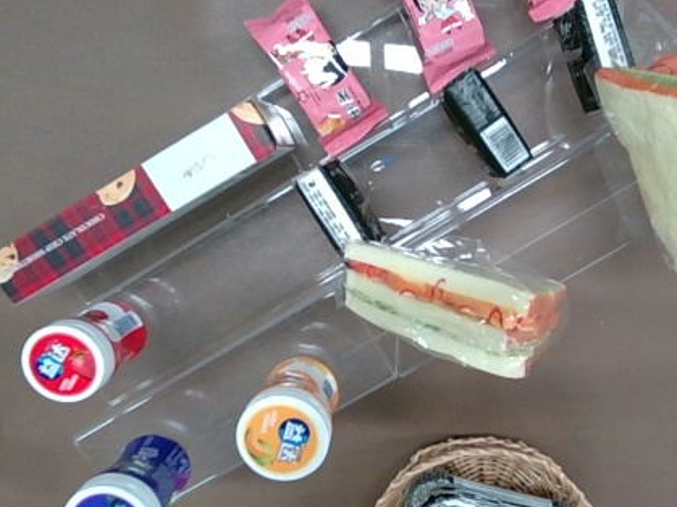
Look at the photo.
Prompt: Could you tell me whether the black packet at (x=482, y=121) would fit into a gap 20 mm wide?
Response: No.

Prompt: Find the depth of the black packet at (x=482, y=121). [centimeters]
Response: 41.3 cm.

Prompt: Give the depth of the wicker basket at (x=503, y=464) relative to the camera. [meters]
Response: 0.582 m.

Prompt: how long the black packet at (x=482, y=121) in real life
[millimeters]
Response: 72 mm.

